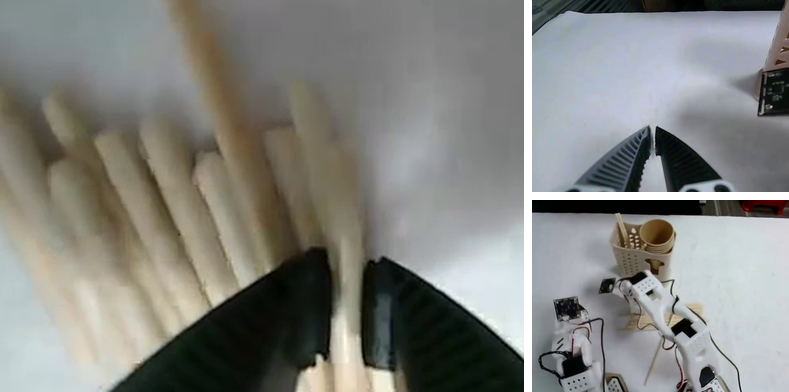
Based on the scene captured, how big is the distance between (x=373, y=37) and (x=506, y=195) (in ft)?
0.128

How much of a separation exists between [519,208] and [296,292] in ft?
0.146

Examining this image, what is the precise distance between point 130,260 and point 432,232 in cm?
5.6

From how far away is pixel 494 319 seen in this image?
14.2 cm

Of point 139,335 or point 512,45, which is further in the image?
point 139,335

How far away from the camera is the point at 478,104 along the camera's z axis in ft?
0.398

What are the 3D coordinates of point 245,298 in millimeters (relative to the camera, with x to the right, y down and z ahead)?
(-3, 17, 122)

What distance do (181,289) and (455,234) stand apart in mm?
53

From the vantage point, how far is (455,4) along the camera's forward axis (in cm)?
11.4

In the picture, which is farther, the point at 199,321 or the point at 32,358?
the point at 32,358

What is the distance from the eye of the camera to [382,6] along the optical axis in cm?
11.5

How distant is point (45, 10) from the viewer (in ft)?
0.400

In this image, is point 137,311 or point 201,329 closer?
point 201,329

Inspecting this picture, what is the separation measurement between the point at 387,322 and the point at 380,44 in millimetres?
47

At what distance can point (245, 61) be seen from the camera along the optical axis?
122 mm

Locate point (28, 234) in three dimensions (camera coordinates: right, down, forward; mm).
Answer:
(-43, 7, 140)

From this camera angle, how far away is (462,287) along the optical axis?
140 millimetres

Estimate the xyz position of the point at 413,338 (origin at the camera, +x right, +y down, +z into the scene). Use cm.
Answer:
(2.3, 2.2, 11.0)

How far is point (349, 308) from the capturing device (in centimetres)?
13.6

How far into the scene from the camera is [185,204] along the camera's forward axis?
0.426 ft

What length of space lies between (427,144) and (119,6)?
5.7 centimetres
